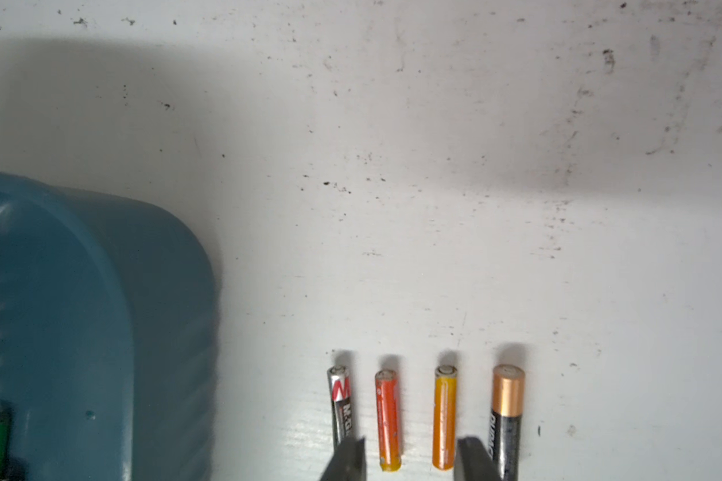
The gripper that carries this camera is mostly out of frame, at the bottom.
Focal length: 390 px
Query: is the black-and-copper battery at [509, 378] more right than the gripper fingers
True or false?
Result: true
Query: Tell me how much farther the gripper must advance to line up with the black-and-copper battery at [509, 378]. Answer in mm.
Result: 61 mm
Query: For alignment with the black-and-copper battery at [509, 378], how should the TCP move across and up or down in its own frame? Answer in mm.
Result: right 46 mm and down 35 mm
